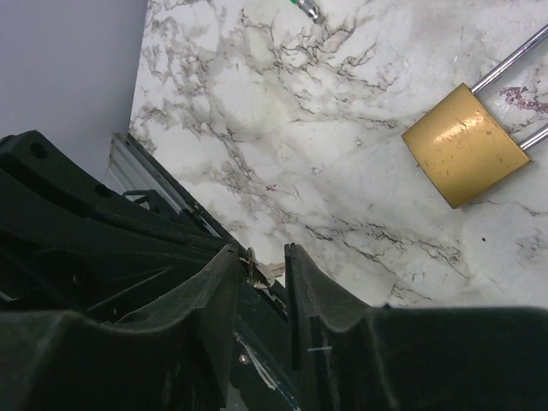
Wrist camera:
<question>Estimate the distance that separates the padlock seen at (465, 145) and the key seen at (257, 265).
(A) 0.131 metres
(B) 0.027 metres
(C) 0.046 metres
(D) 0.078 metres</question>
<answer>A</answer>
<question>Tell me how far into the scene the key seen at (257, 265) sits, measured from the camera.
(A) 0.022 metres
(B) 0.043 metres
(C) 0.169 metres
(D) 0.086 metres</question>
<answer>C</answer>
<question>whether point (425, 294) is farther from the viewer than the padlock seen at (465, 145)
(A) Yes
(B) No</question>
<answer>A</answer>
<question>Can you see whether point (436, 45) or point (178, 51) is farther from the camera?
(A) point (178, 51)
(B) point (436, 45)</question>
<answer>A</answer>
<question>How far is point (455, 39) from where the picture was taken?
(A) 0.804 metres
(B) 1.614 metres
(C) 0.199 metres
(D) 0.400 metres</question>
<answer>C</answer>
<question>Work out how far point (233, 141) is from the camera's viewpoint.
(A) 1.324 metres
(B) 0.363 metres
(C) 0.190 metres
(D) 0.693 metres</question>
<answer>B</answer>
